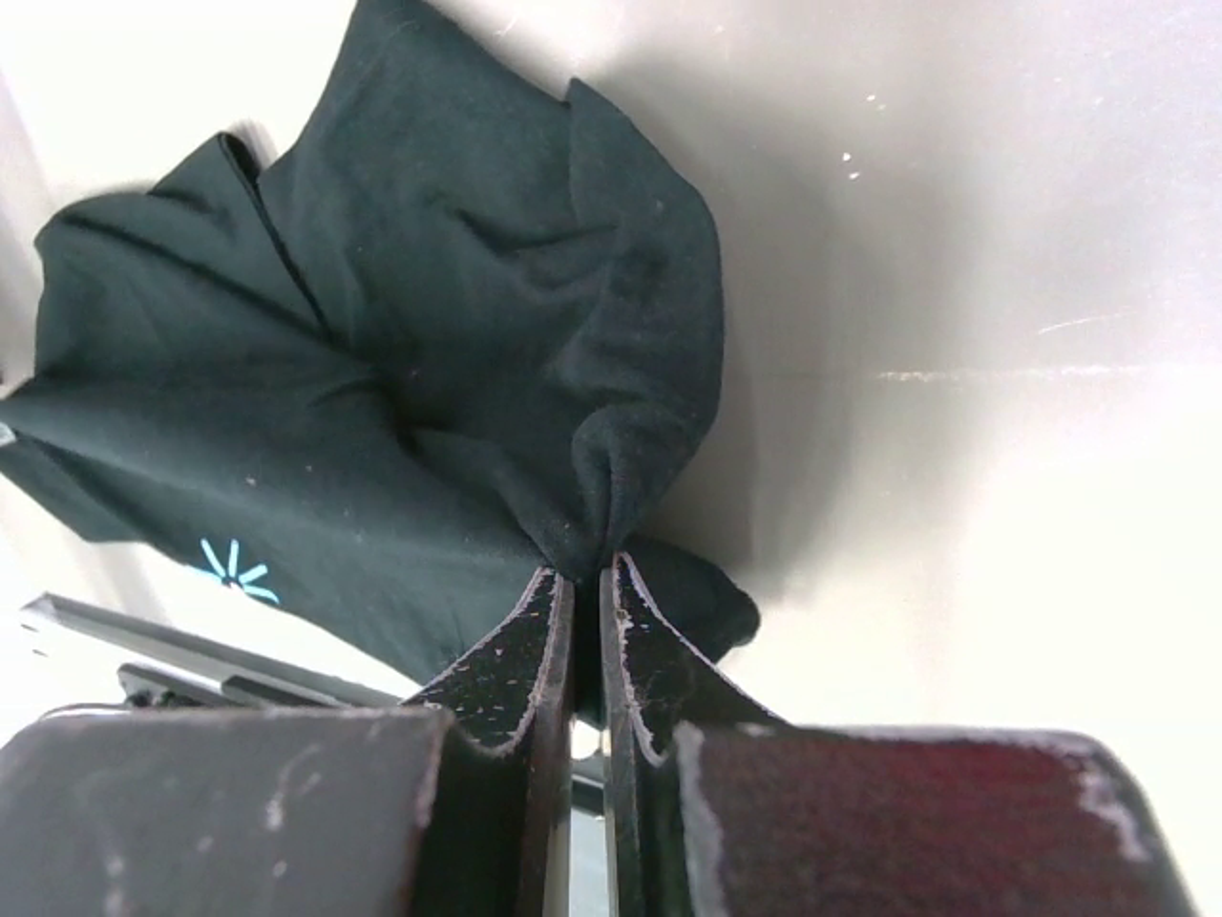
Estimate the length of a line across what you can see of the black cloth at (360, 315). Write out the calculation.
Real size ≈ 25.8 cm
Endpoints: (340, 52), (388, 661)
Size in the image = √((388 − 340)² + (661 − 52)²) = 611 px
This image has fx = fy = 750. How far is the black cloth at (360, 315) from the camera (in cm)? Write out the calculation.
Distance from the camera = focal length × real size / size in the image = 750 × 25.8 / 611 = 31.7 cm
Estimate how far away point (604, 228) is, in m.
0.231
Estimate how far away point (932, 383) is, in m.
0.210
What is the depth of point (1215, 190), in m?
0.164
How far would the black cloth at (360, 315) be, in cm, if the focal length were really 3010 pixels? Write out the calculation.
Distance from the camera = focal length × real size / size in the image = 3010 × 25.8 / 611 = 127.1 cm
